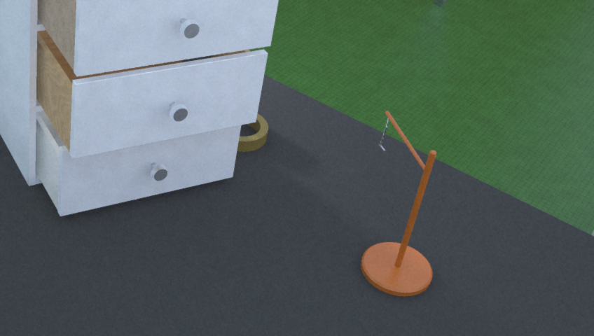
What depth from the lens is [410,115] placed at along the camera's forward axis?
3693mm

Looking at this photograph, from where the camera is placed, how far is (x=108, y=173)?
1.595 m

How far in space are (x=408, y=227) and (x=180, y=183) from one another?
1.293ft

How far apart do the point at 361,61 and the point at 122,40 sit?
2606 millimetres

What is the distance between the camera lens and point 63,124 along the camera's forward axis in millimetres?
1496

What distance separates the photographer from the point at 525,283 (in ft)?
5.510

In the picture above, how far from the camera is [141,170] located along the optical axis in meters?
1.628

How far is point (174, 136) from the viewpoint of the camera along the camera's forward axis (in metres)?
1.563

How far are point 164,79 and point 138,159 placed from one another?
0.183m

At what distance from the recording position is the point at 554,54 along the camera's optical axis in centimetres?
425.6

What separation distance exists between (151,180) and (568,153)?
7.761 feet

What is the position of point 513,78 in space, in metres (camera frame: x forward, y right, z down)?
(4.038, 0.869, -0.362)

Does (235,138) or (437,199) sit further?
(437,199)

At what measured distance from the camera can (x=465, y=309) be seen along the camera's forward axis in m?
1.606

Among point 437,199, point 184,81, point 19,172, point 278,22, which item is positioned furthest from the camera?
point 278,22

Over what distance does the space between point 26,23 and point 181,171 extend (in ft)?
1.164

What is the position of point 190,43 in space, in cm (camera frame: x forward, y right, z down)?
(146.1, -15.4, -18.1)

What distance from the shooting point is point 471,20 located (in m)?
4.371

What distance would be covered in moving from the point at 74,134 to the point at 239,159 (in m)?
0.419

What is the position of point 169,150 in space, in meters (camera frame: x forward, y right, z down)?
(1.633, -0.208, -0.028)

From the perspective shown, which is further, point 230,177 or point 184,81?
point 230,177

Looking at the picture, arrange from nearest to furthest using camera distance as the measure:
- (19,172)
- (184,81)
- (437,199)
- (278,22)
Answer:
(184,81) → (19,172) → (437,199) → (278,22)
